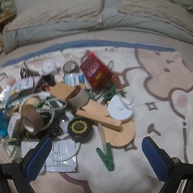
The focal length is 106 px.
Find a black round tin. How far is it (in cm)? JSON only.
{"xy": [80, 127], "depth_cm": 17.9}
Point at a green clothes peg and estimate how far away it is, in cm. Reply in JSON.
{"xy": [107, 157], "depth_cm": 16.4}
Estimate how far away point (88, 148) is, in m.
0.177
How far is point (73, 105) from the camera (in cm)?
19.1
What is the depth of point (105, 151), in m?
0.170
